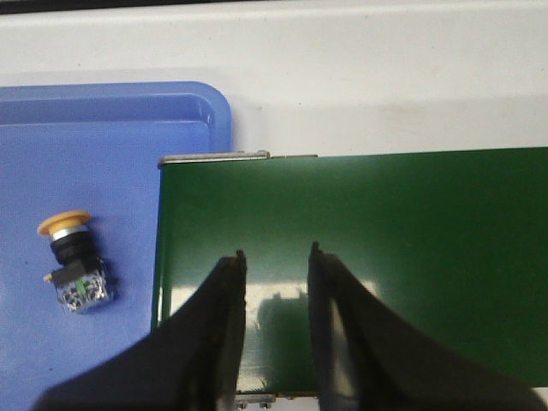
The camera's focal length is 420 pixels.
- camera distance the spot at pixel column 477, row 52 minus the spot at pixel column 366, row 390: 27 cm
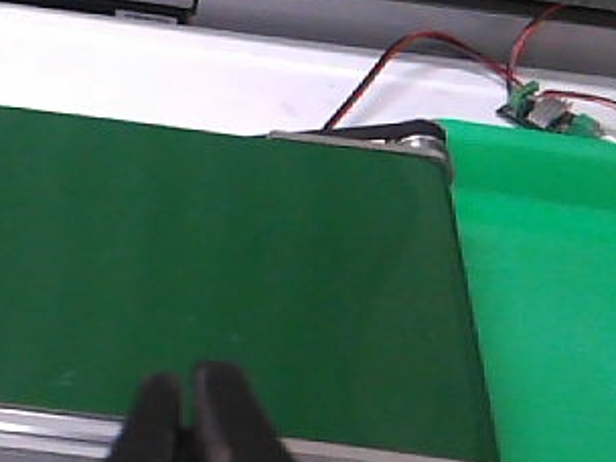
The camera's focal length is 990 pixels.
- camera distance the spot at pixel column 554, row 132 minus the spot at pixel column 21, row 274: 20 cm
